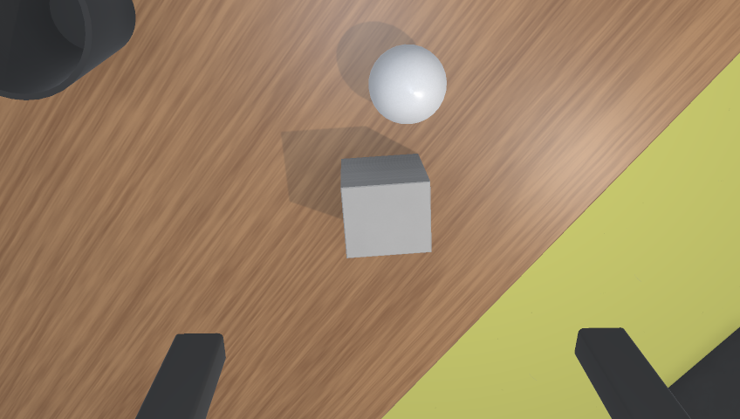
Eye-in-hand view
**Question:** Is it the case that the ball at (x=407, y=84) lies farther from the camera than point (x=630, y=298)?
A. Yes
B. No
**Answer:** B.

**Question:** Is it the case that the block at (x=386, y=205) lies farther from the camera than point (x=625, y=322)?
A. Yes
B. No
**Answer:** B.

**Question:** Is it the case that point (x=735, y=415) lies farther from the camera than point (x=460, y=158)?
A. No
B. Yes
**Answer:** B.

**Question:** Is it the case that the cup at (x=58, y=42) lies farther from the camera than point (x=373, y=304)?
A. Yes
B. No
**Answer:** B.

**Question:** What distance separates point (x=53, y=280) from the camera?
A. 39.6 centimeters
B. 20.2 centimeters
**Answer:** A.

